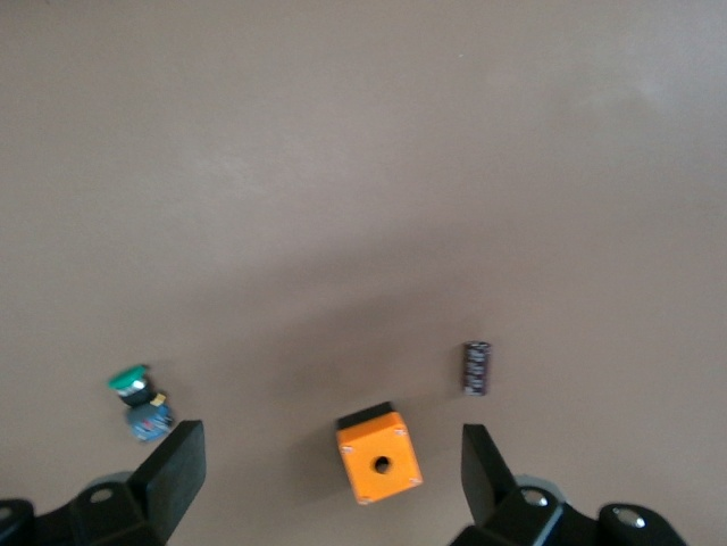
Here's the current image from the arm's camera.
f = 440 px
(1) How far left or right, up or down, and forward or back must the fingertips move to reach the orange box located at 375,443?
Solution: right: 2.4 centimetres / down: 16.2 centimetres / forward: 30.4 centimetres
